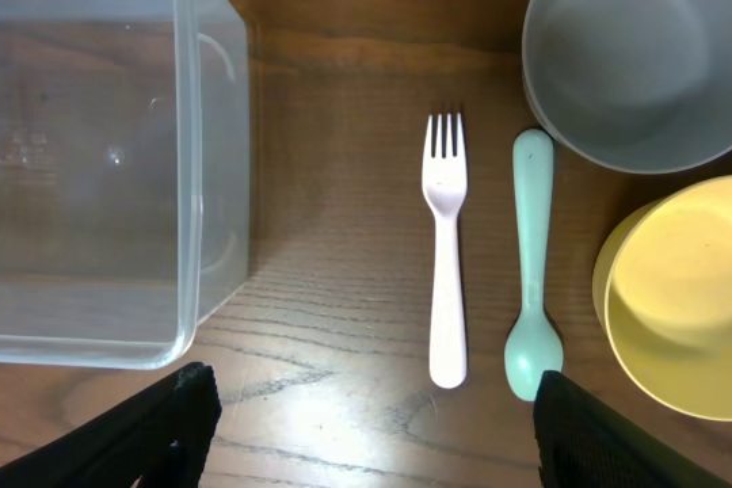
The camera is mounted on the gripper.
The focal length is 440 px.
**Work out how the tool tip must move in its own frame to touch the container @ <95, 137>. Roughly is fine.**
Left by 7 in; up by 1 in; forward by 8 in

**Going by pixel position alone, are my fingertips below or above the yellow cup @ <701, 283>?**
Below

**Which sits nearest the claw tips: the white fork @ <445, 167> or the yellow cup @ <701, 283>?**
The white fork

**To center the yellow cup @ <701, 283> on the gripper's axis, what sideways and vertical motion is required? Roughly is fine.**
Right by 7 in; down by 2 in

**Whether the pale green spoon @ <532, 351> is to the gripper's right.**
Yes

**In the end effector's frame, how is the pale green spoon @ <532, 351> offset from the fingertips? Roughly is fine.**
Right by 4 in; down by 4 in; forward by 5 in

